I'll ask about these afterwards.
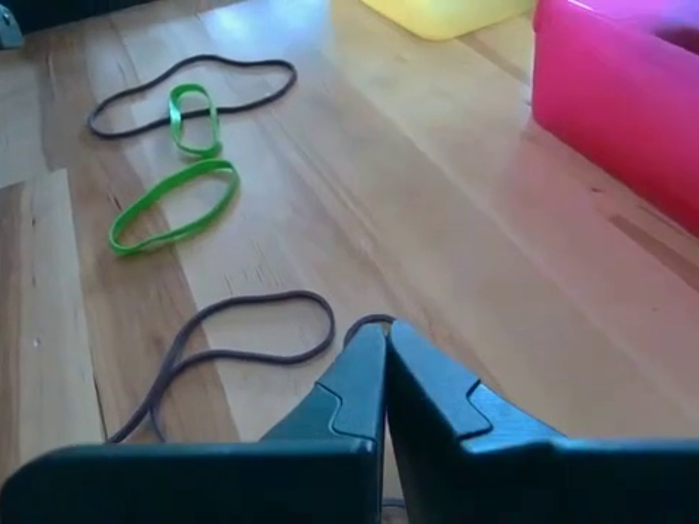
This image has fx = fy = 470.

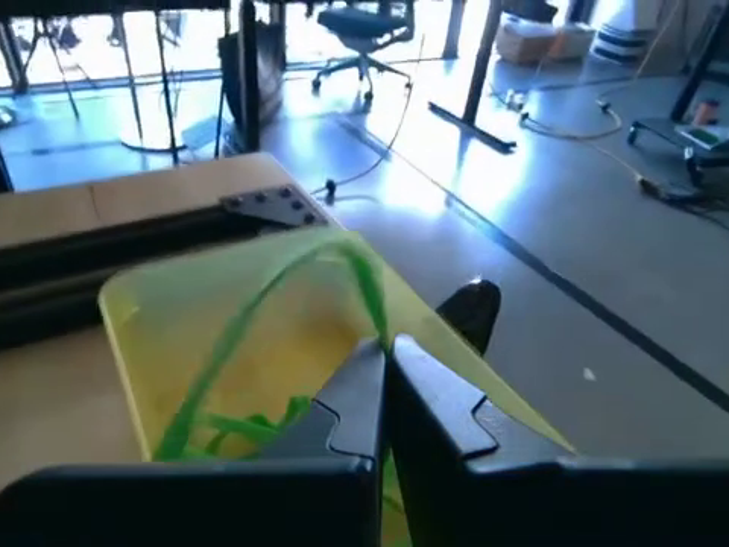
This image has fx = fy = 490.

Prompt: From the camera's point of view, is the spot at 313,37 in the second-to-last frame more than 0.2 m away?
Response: Yes

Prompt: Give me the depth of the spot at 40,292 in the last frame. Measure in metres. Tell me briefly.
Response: Looks like 0.272 m.

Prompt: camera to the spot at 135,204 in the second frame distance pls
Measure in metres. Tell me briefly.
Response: Close to 0.380 m.

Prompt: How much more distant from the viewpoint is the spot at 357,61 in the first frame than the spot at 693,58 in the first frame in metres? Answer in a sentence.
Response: Depth difference is 0.152 m.

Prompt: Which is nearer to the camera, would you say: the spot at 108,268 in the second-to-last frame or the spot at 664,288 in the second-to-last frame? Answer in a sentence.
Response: The spot at 664,288 in the second-to-last frame is closer to the camera.

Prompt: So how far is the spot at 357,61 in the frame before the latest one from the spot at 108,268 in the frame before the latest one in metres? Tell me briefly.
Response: Straight line: 0.209 m.

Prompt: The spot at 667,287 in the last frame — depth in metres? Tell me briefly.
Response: 1.874 m from the camera.

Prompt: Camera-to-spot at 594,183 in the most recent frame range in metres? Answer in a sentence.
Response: The camera is 2.560 m from the spot at 594,183 in the most recent frame.

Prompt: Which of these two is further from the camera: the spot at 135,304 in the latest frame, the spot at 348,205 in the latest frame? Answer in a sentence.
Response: The spot at 348,205 in the latest frame is deeper.

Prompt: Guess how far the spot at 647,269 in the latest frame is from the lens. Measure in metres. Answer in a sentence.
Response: It's 1.957 m away.

